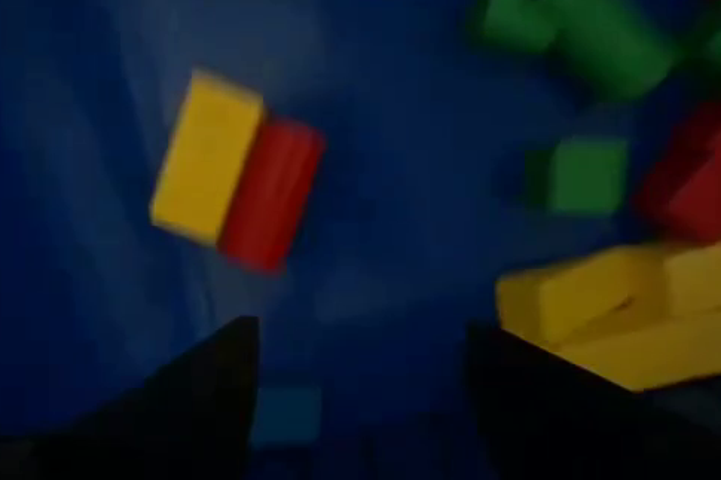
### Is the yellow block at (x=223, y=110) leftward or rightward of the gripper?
left

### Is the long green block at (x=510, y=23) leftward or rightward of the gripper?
right

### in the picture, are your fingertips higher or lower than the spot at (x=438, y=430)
higher

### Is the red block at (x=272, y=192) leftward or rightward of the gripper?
left

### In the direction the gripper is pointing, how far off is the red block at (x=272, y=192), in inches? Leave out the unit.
3.7

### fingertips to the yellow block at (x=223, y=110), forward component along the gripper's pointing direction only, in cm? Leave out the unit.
9.8

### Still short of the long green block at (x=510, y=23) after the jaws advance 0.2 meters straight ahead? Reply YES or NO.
NO

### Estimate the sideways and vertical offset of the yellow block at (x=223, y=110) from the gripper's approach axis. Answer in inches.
1.8 left, then 1.6 up

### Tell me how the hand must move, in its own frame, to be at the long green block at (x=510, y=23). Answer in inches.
2.6 right, then 2.9 up, then 4.4 forward

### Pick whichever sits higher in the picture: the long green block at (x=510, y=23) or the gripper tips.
the long green block at (x=510, y=23)

